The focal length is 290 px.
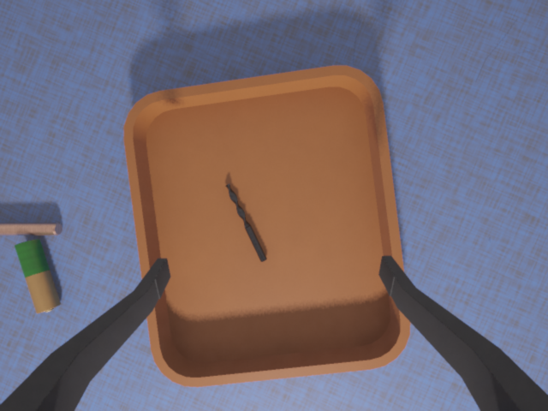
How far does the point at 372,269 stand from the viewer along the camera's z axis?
20.1 cm

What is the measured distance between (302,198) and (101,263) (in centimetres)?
15.3

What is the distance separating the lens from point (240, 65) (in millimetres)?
207

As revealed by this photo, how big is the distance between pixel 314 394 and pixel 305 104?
0.204 m

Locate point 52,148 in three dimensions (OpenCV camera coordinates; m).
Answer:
(-0.161, -0.041, 0.213)

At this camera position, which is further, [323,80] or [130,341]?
[130,341]

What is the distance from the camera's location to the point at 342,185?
20.2 centimetres

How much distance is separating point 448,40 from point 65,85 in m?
0.273

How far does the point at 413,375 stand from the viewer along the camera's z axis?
0.669 feet

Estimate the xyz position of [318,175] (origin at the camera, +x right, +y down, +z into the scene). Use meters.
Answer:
(0.031, -0.021, 0.202)

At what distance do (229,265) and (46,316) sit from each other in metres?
0.141

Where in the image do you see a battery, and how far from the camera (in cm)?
[38, 276], 20.1 cm

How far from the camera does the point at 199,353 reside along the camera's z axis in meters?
0.207

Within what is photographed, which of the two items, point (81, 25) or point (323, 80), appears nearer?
point (323, 80)

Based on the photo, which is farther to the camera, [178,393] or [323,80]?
[178,393]

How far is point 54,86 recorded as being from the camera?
212mm

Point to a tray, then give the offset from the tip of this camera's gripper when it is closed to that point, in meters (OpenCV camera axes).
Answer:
(297, 213), offset (0.016, -0.026, 0.053)

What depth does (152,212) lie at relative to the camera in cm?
20.4

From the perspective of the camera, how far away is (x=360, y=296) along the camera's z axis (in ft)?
0.663
